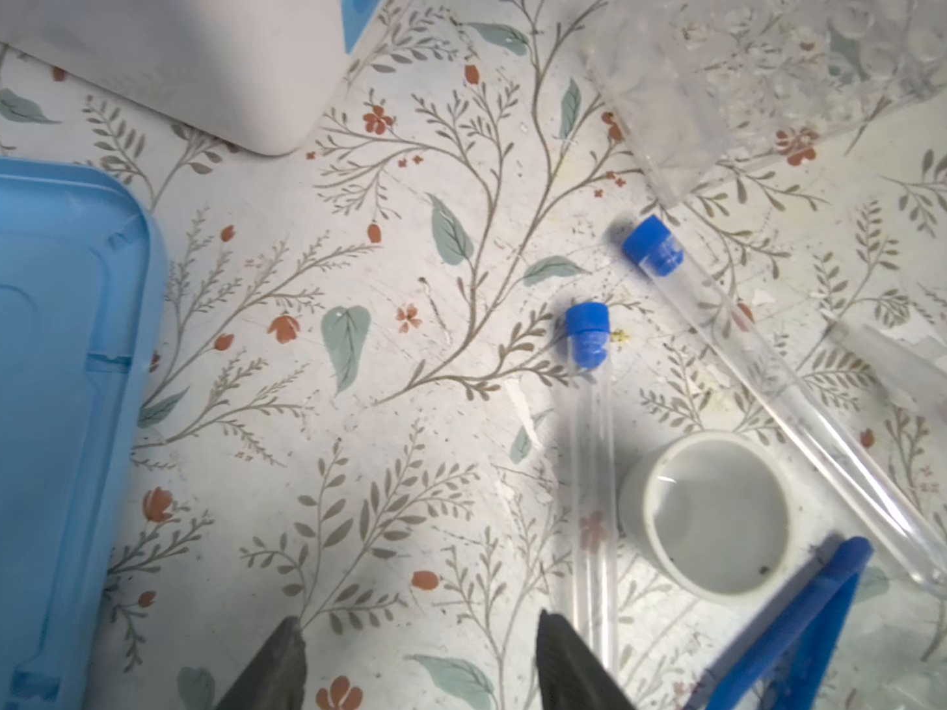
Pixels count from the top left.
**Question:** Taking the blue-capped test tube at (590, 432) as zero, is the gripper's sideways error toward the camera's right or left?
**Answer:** left

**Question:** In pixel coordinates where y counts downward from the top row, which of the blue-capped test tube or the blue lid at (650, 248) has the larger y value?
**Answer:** the blue-capped test tube

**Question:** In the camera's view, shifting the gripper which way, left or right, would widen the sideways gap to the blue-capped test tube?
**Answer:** left

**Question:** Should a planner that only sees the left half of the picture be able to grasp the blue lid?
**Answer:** no

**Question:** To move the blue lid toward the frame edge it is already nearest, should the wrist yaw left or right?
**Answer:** left

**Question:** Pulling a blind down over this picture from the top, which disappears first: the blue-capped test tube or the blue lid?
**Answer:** the blue lid

